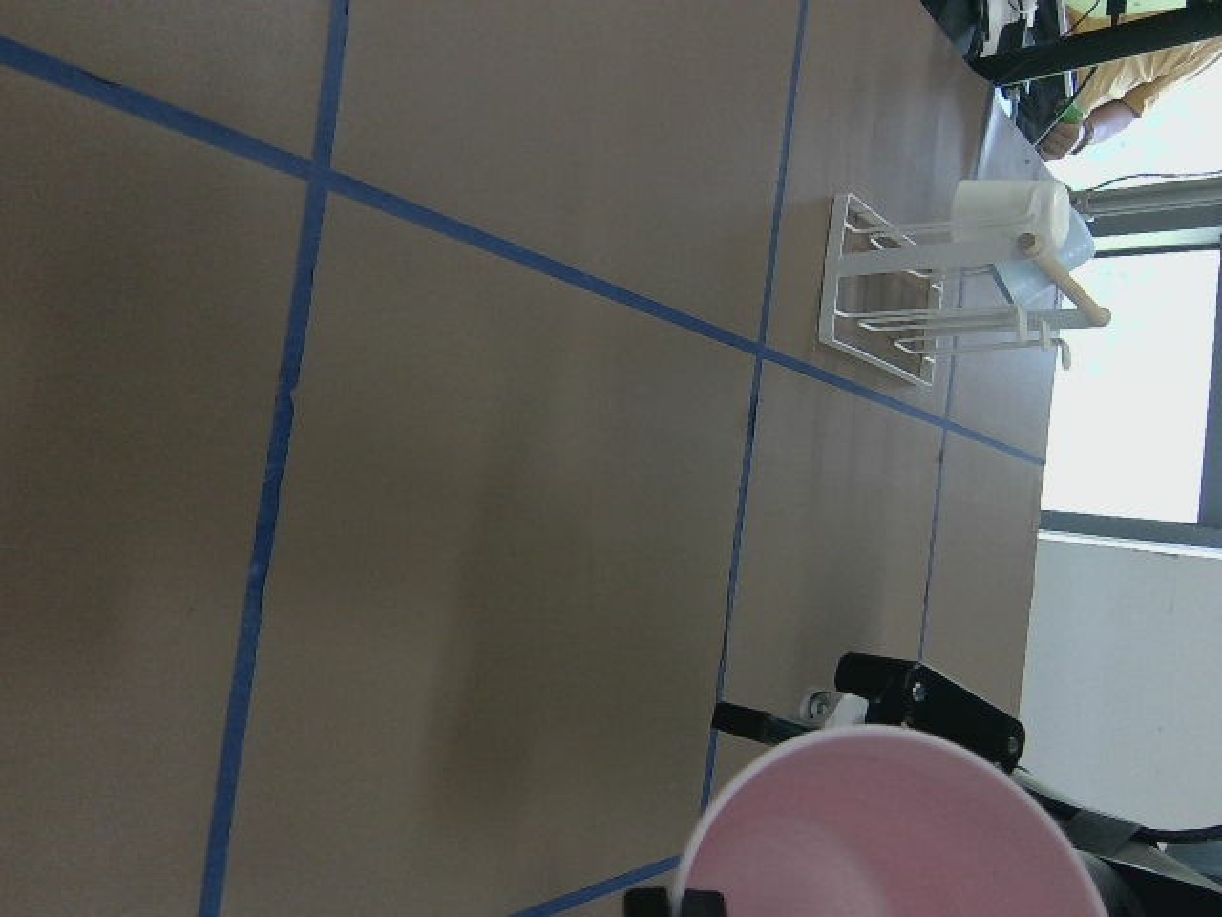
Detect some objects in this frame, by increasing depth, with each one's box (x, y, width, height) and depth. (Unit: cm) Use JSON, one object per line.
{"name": "white mug rack", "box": [819, 181, 292, 205], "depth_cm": 66.2}
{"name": "white cup", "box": [951, 180, 120, 68], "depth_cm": 71.5}

